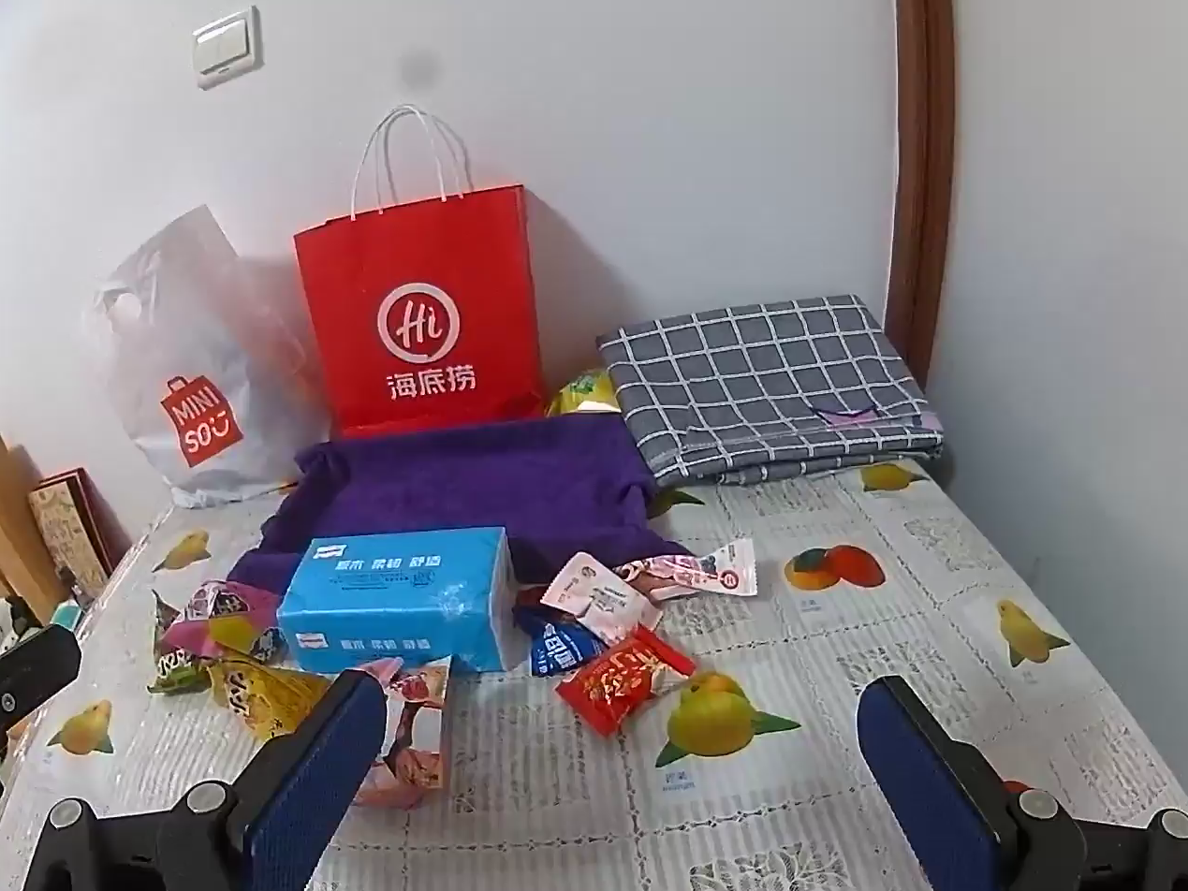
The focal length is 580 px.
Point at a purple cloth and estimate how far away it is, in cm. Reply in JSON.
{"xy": [566, 483], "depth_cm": 54.0}
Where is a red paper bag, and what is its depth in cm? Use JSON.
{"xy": [421, 293], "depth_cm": 50.2}
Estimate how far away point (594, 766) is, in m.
0.300
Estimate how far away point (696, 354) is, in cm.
61.9
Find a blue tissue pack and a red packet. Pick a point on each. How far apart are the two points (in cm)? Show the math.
Blue tissue pack: at (421, 597), depth ≈ 34.0 cm
Red packet: at (613, 681), depth ≈ 32.8 cm
Offset across the image ≈ 12.8 cm
Depth offset = 34.0 − 32.8 = 1.2 cm
Total distance = √(offset across the image² + depth offset²) = √(12.8² + 1.2²) = 12.9 cm
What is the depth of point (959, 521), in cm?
46.5
